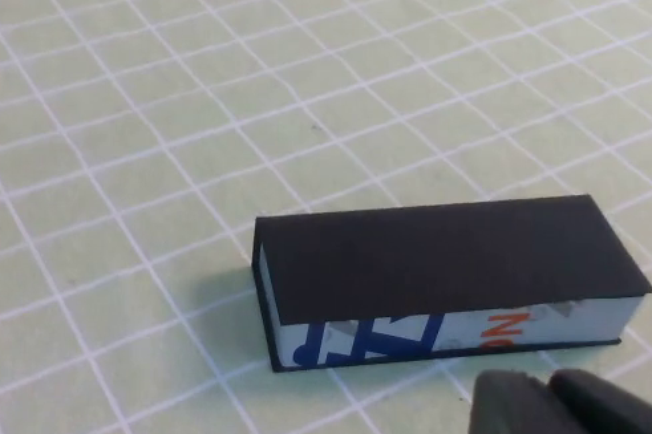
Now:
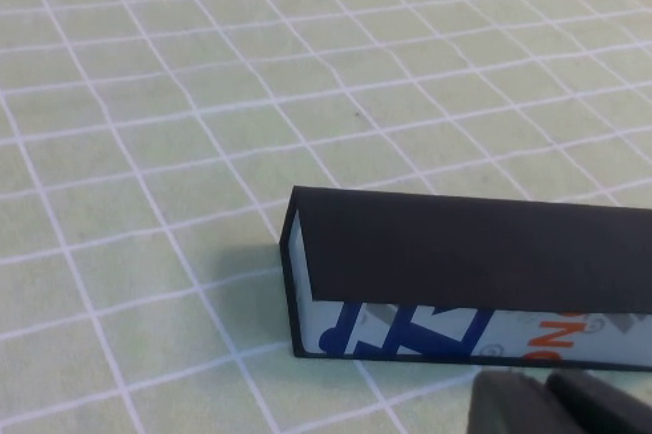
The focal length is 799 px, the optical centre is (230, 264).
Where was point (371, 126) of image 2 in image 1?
[327, 137]
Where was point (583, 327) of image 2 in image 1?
[528, 316]
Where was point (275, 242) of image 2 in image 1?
[248, 265]
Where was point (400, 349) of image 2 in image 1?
[367, 354]
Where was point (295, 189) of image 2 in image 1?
[258, 220]
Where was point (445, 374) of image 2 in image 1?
[410, 371]
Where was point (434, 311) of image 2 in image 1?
[391, 320]
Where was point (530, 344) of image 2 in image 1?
[483, 335]
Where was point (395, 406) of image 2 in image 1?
[366, 407]
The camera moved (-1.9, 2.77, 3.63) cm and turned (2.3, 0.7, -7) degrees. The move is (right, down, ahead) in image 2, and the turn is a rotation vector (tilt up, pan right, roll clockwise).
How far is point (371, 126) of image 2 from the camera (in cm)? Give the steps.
Match in image 1: (327, 137)
Lens distortion: small
Corrected for the turn = (327, 137) rotated by (-2.3, -0.7, 7) degrees = (329, 182)
Shift in y = 182 - 126 = 56 px
Pixels from centre = 182 - 264 = -82 px
Depth = (focal length * move down - pixels from centre * move ahead) / shift = (799 * 2.77 - (-82) * 3.63) / 56 = (2213.23 - (-297.66)) / 56 = 2510.89 / 56 = 44.8 cm
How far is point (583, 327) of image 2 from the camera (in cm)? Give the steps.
Match in image 1: (528, 316)
Lens distortion: small
Corrected for the turn = (528, 316) rotated by (-2.3, -0.7, 7) degrees = (508, 383)
Shift in x = 508 - 583 = -75 px
Pixels from centre = 508 - 230 = 278 px
Depth = (focal length * move right - pixels from centre * move ahead) / shift = (799 * (-1.9) - 278 * 3.63) / (-75) = (-1518.1 - 1009.14) / (-75) = -2527.24 / (-75) = 33.7 cm
